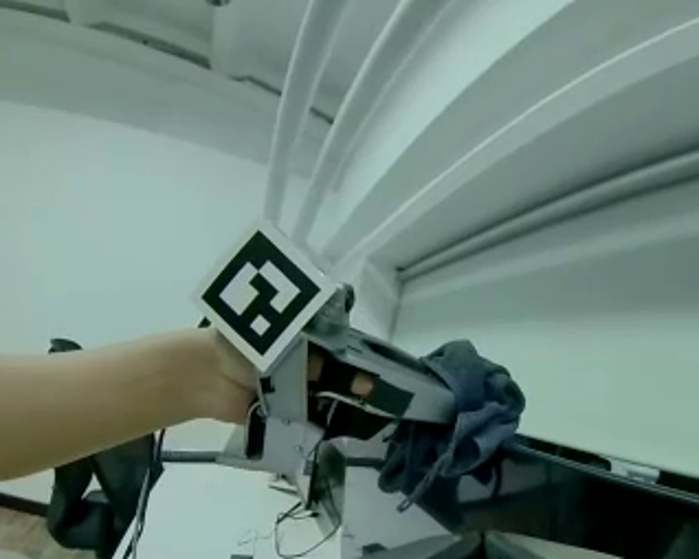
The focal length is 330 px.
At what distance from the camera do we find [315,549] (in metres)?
0.756

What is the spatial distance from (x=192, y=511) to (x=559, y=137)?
1.418 m

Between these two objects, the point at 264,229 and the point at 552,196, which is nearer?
the point at 264,229

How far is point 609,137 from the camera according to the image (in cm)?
54.3

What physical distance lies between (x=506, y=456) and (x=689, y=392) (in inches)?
17.51

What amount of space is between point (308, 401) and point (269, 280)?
8.5 cm

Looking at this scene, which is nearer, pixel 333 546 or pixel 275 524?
pixel 333 546

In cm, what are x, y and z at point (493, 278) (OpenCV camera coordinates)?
(43.3, -1.8, 97.6)

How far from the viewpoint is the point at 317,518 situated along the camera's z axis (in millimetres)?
955

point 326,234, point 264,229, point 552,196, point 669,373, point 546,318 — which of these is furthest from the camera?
point 326,234

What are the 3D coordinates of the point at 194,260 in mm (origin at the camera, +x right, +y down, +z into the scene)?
(-983, -144, 2255)

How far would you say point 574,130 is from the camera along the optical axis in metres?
0.581

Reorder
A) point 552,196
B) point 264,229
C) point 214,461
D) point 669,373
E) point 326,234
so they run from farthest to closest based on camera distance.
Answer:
point 326,234 → point 214,461 → point 552,196 → point 669,373 → point 264,229

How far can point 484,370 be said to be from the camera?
0.225 m

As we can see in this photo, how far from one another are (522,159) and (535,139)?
0.256ft

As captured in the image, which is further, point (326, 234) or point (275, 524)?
point (326, 234)

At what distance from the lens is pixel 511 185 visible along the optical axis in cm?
83.4

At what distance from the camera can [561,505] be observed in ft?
0.389

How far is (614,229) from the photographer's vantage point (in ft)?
1.932

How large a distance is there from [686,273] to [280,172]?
63.51 inches

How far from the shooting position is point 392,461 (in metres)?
0.230

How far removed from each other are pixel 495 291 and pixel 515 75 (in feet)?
1.950

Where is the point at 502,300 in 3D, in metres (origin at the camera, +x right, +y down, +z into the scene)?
(0.430, 0.046, 0.896)
